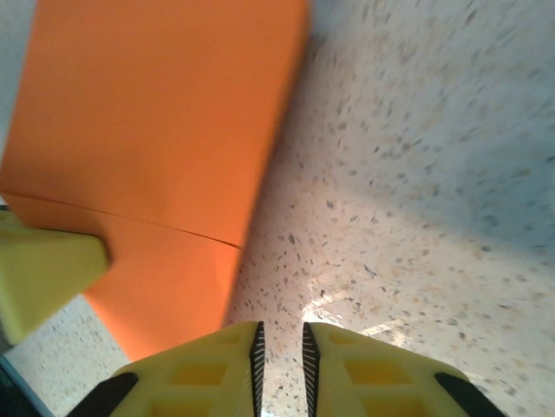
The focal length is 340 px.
Which is further off, the surface at (201, 368) or the surface at (103, 154)?
surface at (103, 154)
Guess how far the surface at (244, 176) is from the lens. Use inches. Just the number.
5.2
Would you say the surface at (327, 284) lies more than 9 in from where the camera is? (yes/no)
no
Estimate the camera's range to the surface at (231, 49). Use inches. Just the number.
5.0
How far away from the viewer does the surface at (220, 181) sit, in inches? Just the number.
5.2
What's the range from the camera to the surface at (84, 68), in inches? Just the number.
5.3
Can you measure the surface at (84, 68) to the surface at (244, 176), in inches? Just the number.
3.1
